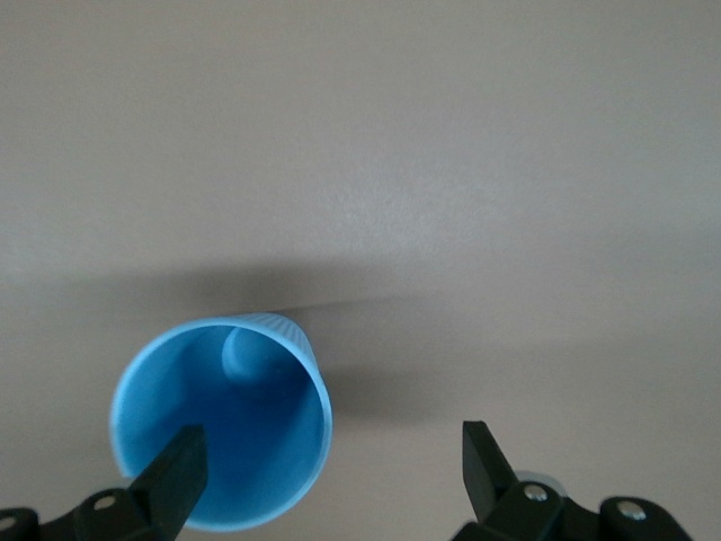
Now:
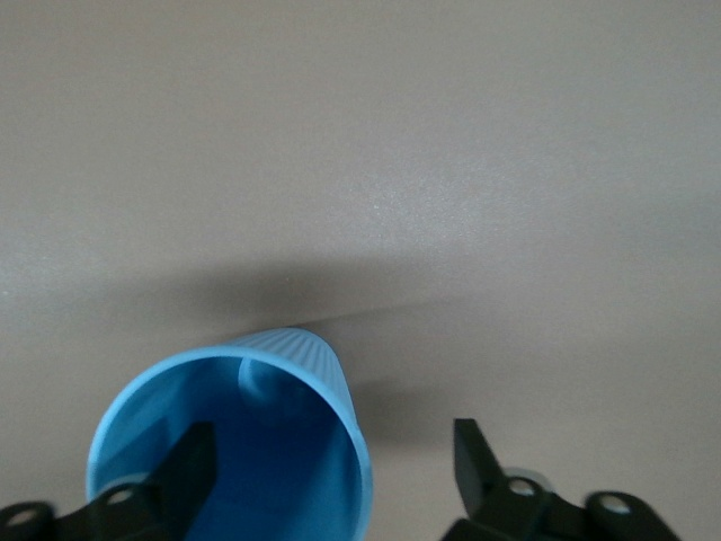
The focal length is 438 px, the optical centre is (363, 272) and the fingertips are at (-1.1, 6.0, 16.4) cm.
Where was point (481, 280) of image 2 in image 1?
[432, 282]
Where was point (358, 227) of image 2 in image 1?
[333, 231]
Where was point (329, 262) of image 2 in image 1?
[306, 259]
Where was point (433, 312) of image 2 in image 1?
[391, 307]
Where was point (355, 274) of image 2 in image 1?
[327, 271]
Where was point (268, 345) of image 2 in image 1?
[257, 320]
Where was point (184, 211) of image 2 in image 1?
[182, 208]
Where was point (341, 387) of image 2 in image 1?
[315, 363]
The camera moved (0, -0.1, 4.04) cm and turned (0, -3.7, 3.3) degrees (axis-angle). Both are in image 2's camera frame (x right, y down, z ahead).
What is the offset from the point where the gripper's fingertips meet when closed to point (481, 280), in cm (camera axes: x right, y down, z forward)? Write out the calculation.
Match in image 1: (432, 282)
Lens distortion: small
With the camera's turn undone = (432, 282) rotated by (0, 3.7, -3.3) degrees = (462, 277)
Disparity in x = 462 − 481 = -19 px
Pixels from centre = 462 − 363 = 99 px
Depth = (focal length × move right − pixels from centre × move ahead) ÷ disparity = (438 × 0 − 99 × 4.04) ÷ (-19) = (0 − 399.96) ÷ (-19) = -399.96 ÷ (-19) = 21.1 cm
Right of the camera = (x − centre x) × depth ÷ focal length = (481 − 363) × 21.1 ÷ 438 = 5.7 cm
Down from the camera = (y − centre y) × depth ÷ focal length = (280 − 272) × 21.1 ÷ 438 = 0.4 cm
From the fingertips = (right, down, depth) − fingertips = (5.7, 0.4, 21.1) − (-1.1, 6.0, 16.4) = (6.8, -5.6, 4.7) cm
If I closed now, would that point be between the fingertips? no
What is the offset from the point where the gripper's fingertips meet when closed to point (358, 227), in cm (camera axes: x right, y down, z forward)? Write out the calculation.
Match in image 1: (333, 231)
Lens distortion: small
With the camera's turn undone = (333, 231) rotated by (0, 3.7, -3.3) degrees = (359, 232)
Disparity in y = 232 − 227 = 5 px, too small to triangulate
Depth ≈ 21.7 cm
Right of the camera = (x − centre x) × depth ÷ focal length = (358 − 363) × 21.7 ÷ 438 = -0.2 cm
Down from the camera = (y − centre y) × depth ÷ focal length = (227 − 272) × 21.7 ÷ 438 = -2.2 cm
From the fingertips = (right, down, depth) − fingertips = (-0.2, -2.2, 21.7) − (-1.1, 6.0, 16.4) = (0.9, -8.2, 5.3) cm
If I closed now, would that point be between the fingertips? no
